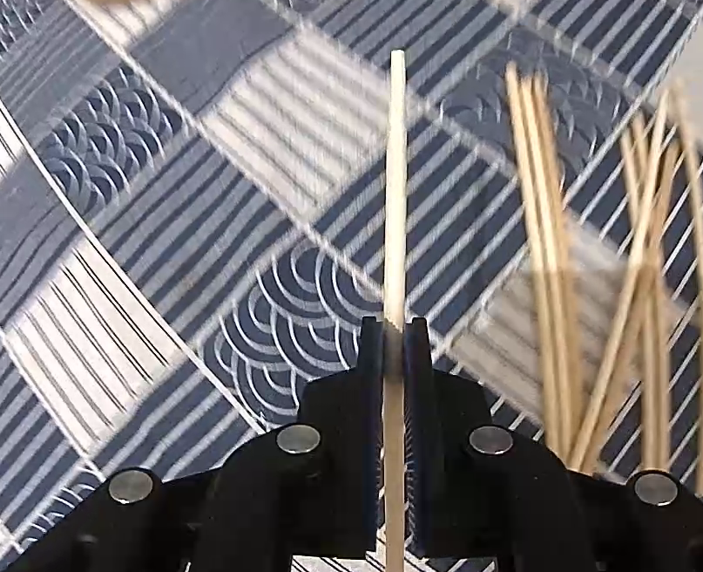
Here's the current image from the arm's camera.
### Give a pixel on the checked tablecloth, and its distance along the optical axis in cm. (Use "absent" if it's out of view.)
x=111, y=176, 23.0 centimetres

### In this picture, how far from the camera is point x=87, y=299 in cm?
22.2 centimetres

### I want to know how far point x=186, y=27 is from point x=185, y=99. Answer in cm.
4.4 centimetres

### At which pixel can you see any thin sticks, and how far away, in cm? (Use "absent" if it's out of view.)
x=633, y=270, 20.0 centimetres

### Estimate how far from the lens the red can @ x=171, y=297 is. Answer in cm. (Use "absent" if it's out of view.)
absent

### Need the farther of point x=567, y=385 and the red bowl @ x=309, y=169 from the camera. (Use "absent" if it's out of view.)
absent

